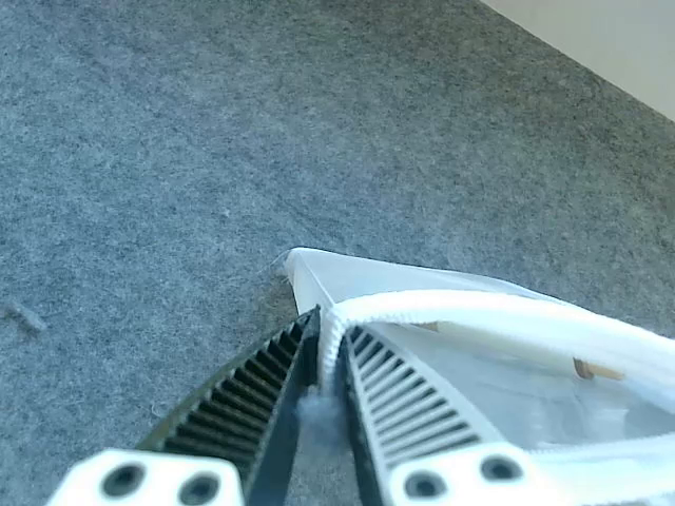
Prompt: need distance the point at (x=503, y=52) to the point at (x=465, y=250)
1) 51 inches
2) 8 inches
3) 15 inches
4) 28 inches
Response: 2) 8 inches

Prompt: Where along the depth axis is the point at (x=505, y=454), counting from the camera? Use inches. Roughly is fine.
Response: 3 inches

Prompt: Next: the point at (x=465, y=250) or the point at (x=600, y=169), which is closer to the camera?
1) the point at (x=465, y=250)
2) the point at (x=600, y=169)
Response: 1) the point at (x=465, y=250)

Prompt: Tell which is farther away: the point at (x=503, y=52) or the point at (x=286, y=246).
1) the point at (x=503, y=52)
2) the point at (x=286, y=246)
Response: 1) the point at (x=503, y=52)

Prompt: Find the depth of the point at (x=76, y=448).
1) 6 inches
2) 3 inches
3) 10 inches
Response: 3) 10 inches

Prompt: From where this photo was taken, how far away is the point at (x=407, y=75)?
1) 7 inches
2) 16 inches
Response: 2) 16 inches

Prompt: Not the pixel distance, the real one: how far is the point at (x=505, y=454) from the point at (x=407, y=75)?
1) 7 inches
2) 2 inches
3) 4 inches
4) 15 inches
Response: 4) 15 inches

